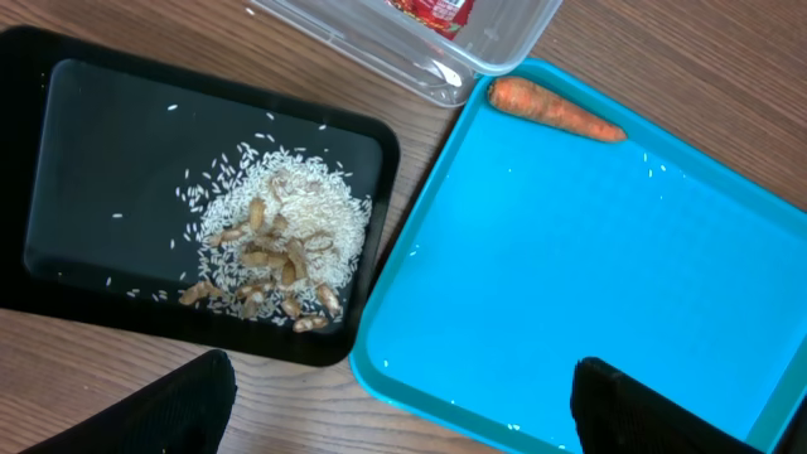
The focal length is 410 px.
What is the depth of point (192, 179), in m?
0.312
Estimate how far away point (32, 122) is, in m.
0.291
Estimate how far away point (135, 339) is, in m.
0.326
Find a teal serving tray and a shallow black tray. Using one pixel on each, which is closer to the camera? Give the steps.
Teal serving tray: pixel (605, 290), depth ≈ 36.1 cm
Shallow black tray: pixel (76, 125), depth ≈ 29.9 cm
Compare the depths: 29.9 < 36.1
Closer: shallow black tray
